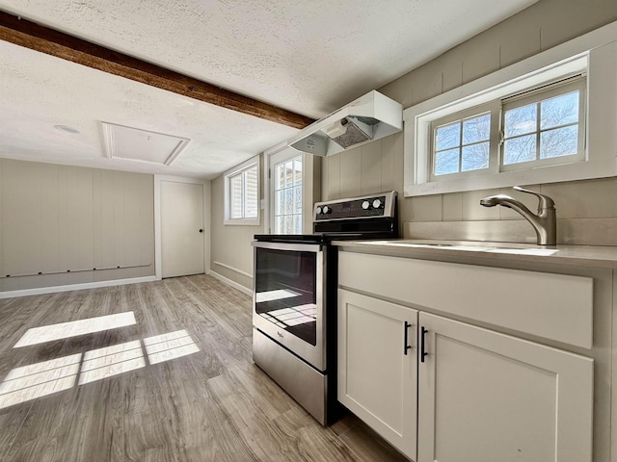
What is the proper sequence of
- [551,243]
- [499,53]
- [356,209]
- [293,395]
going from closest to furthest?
[551,243], [499,53], [293,395], [356,209]

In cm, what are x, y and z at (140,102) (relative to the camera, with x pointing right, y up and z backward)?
(-134, 103, -205)

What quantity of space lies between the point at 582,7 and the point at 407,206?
107cm

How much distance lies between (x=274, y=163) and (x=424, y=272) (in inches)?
106

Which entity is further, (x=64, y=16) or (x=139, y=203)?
(x=139, y=203)

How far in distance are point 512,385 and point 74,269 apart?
557 centimetres

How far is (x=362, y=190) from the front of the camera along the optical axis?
1.96 metres

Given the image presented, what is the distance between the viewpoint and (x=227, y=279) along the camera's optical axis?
4.58m

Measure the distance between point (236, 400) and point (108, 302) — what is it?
3.05 m

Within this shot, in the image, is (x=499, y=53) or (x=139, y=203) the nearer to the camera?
(x=499, y=53)

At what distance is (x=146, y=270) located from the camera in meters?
4.79

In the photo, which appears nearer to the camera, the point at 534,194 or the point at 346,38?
the point at 534,194

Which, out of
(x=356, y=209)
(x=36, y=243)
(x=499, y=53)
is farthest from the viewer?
(x=36, y=243)

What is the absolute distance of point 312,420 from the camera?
1371 mm

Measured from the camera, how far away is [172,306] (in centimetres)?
331

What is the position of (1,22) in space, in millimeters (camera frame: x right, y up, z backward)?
(-1465, 996, -1229)

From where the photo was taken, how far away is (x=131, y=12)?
1.22m

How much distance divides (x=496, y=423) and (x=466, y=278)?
436 millimetres

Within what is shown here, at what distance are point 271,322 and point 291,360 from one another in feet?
0.97

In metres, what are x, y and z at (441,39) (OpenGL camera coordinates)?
(0.71, 1.02, -1.38)

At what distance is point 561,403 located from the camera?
0.67 m

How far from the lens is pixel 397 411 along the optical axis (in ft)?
3.46

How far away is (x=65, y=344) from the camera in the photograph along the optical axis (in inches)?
88.3
